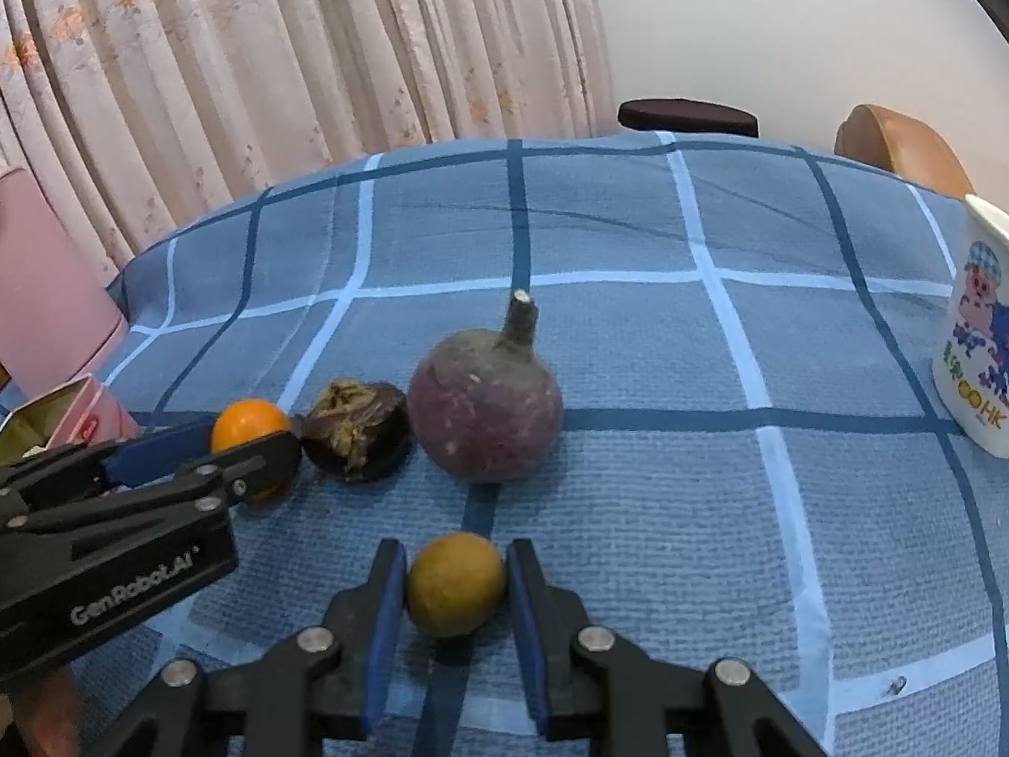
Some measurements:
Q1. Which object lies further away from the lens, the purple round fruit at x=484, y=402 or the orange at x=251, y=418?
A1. The orange

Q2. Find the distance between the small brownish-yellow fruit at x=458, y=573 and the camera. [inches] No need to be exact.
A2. 4 in

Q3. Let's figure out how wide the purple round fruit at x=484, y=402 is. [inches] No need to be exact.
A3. 2 in

